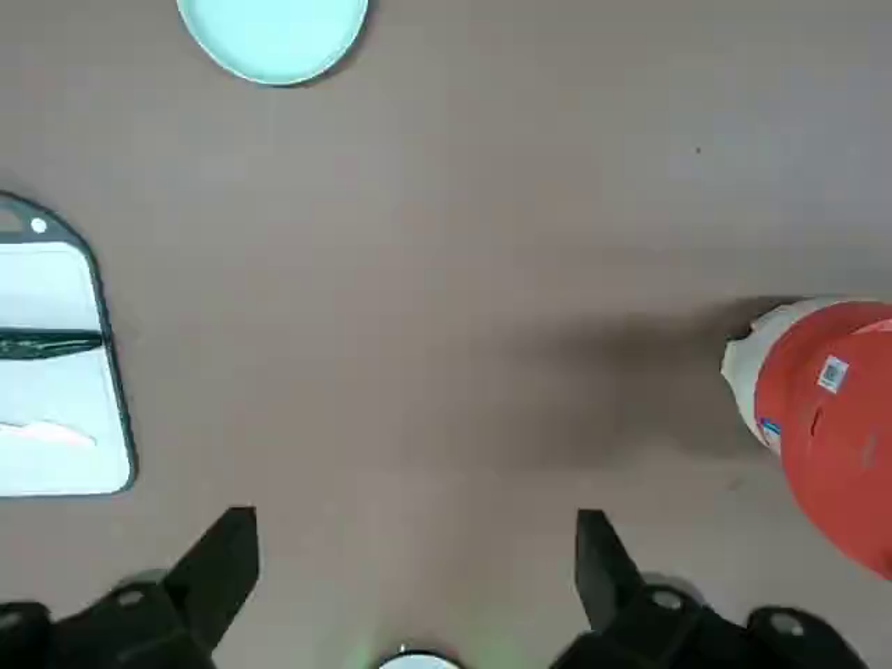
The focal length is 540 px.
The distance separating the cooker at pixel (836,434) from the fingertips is 401 mm.
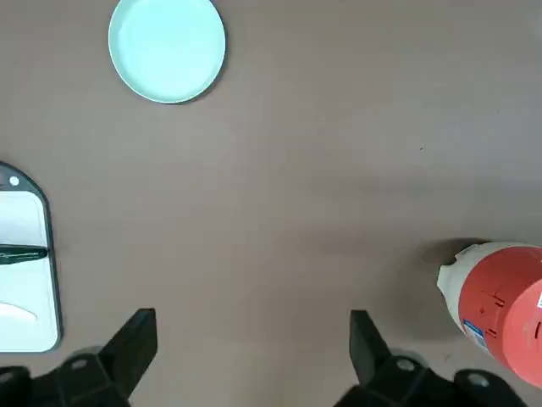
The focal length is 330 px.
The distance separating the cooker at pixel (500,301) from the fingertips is 421 mm.
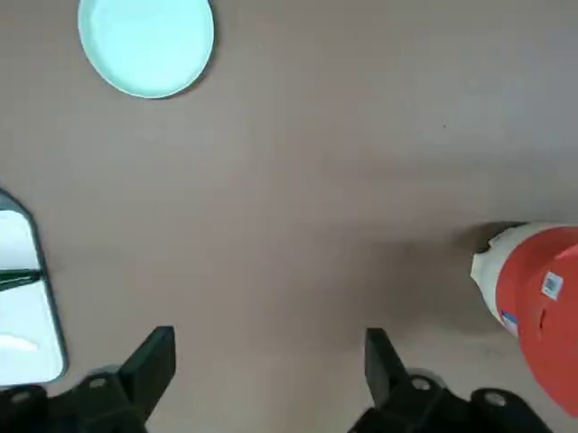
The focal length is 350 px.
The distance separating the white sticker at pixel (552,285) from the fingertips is 396 mm.
